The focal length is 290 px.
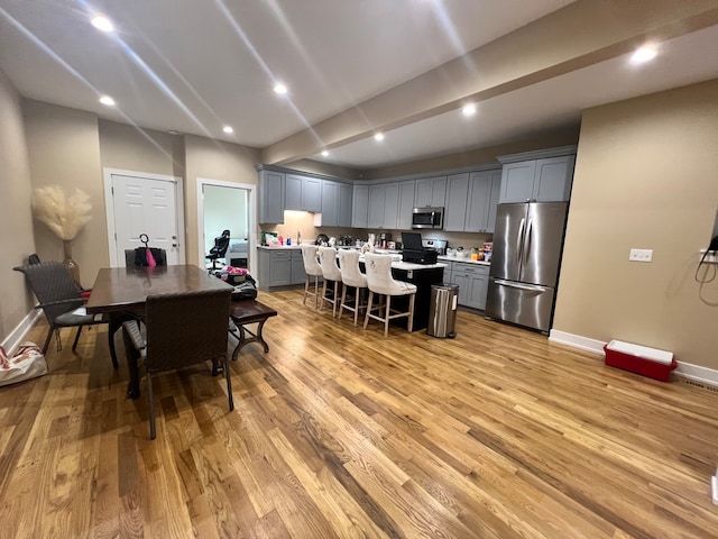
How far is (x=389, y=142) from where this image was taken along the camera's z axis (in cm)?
490

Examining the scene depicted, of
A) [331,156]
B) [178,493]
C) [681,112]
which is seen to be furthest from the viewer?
[331,156]

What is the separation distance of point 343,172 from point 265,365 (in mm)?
5395

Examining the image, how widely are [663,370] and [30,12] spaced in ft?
19.7

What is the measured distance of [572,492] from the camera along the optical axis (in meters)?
1.54

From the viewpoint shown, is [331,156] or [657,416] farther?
[331,156]

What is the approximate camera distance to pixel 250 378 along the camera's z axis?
2.49 m

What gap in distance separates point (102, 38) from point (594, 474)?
15.4 ft

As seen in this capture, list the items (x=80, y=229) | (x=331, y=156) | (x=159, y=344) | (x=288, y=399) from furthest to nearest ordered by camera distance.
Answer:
1. (x=331, y=156)
2. (x=80, y=229)
3. (x=288, y=399)
4. (x=159, y=344)

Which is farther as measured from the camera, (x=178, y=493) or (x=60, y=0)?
(x=60, y=0)

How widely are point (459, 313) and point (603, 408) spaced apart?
253cm

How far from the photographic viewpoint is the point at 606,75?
103 inches

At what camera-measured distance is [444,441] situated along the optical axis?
6.10 ft

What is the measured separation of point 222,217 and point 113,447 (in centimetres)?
792

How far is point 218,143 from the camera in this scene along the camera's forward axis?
5.29 meters

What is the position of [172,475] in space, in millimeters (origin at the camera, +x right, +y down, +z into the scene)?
(-965, 1063, 1515)

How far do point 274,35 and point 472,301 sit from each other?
4308 mm

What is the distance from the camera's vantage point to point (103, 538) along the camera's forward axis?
1193mm

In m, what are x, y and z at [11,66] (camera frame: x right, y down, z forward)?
(-3.44, -2.01, 2.91)

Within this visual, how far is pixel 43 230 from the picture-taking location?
395cm

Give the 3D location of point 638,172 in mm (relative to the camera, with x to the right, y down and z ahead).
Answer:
(2883, -1000, 3021)

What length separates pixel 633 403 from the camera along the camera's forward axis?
2381 millimetres

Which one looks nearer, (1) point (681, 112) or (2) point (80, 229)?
(1) point (681, 112)
